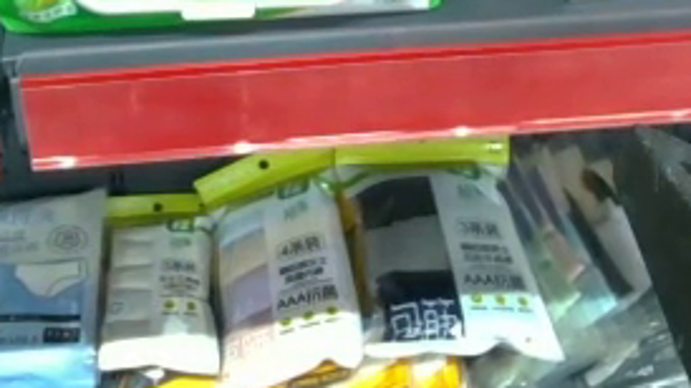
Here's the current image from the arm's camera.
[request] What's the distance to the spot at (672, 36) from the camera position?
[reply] around 15.1 in
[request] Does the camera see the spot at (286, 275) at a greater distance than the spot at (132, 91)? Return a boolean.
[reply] true
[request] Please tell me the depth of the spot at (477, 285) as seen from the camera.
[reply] around 26.6 in
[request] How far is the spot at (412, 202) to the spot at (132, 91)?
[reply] around 17.0 in
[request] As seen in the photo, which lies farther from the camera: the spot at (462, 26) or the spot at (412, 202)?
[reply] the spot at (412, 202)
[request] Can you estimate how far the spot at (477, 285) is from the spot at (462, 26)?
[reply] around 13.9 in
